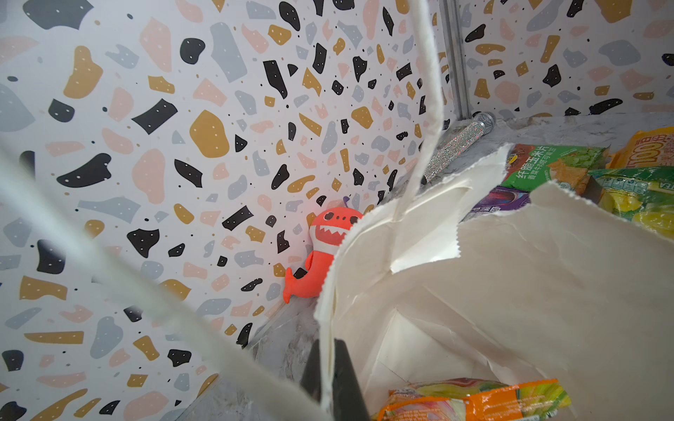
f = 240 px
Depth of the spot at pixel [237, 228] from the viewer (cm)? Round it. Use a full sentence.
The depth of the spot at pixel [237, 228] is 44 cm.
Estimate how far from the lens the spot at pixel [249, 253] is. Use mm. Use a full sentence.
From where the picture was taken, the spot at pixel [249, 253] is about 466 mm away.
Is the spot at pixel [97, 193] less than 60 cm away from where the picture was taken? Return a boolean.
True
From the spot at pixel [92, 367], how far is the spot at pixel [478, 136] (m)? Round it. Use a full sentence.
A string stretched from the spot at pixel [92, 367] to the spot at pixel [478, 136] would measure 0.85 m.
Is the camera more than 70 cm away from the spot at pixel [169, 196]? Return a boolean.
False
